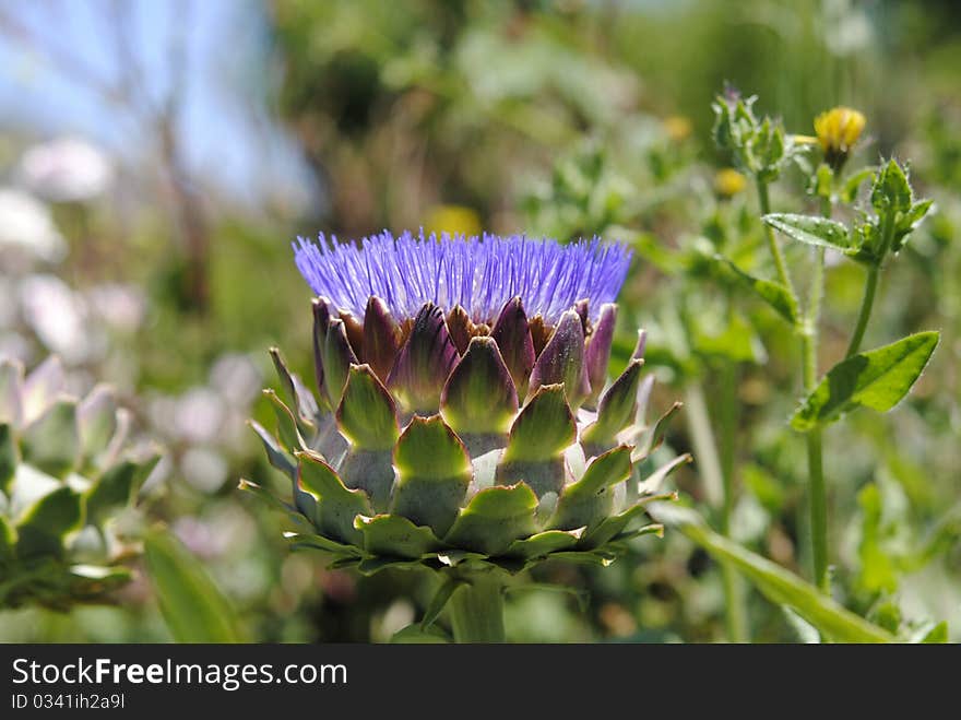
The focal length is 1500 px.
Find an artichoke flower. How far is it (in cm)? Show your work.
Position in the image: (464, 405)
Edges: (268, 392), (664, 425)
Span in the image = sqrt((664 - 268)^2 + (425 - 392)^2) = 397 px
True span: about 10.0 cm
Distance = focal length * true span / span in the image = 1500 * 10.0 / 397 = 37.8 cm
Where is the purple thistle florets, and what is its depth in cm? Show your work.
Position in the image: (464, 273)
Edges: (297, 267), (625, 276)
Span in the image = sqrt((625 - 297)^2 + (276 - 267)^2) = 328 px
True span: about 8.6 cm
Distance = focal length * true span / span in the image = 1500 * 8.6 / 328 = 39.3 cm
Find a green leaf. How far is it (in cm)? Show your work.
Position in the image: (775, 580)
Edges: (653, 506), (891, 641)
Span in the image = sqrt((891 - 653)^2 + (641 - 506)^2) = 274 px
True span: about 6.8 cm
Distance = focal length * true span / span in the image = 1500 * 6.8 / 274 = 37.2 cm
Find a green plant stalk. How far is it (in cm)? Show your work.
Position in the image: (809, 386)
Edges: (760, 179), (826, 589)
Span in the image = sqrt((826 - 760)^2 + (589 - 179)^2) = 415 px
True span: about 11.1 cm
Distance = focal length * true span / span in the image = 1500 * 11.1 / 415 = 40.1 cm
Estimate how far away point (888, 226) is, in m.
0.366
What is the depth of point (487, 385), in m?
0.370
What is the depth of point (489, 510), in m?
0.360
